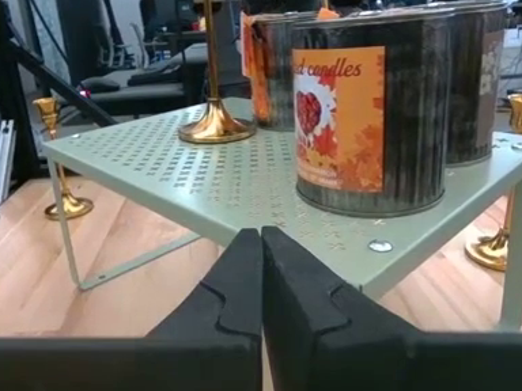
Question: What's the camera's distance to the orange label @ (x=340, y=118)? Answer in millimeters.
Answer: Around 197 mm.

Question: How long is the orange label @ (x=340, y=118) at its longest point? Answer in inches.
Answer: About 2.5 in, I think.

